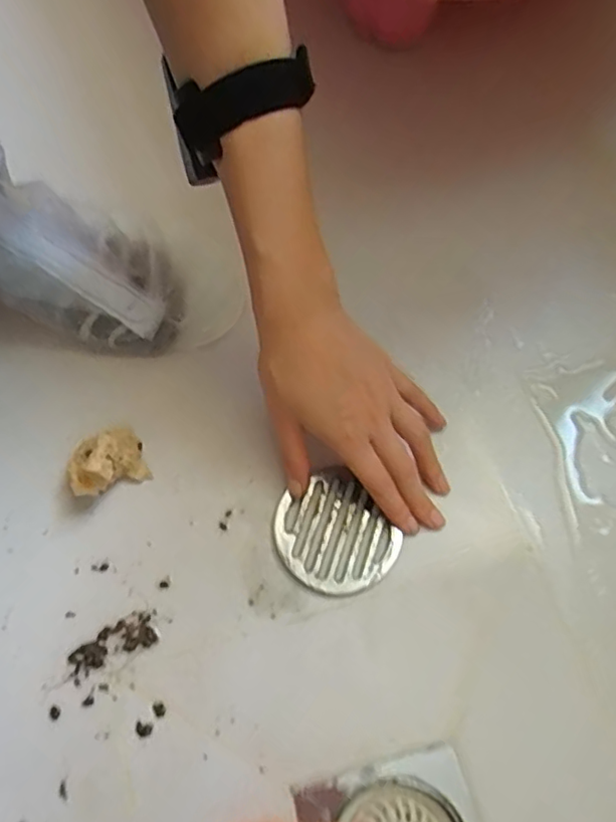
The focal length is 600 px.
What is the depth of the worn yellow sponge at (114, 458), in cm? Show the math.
Edge pixels: (66, 474), (143, 450)
Actual span ≈ 5.3 cm
Span in pixels = √((143 - 66)² + (474 - 450)²) = 81 px
Distance from the camera = focal length · actual span / span in pixels = 600 · 5.3 / 81 = 39.3 cm
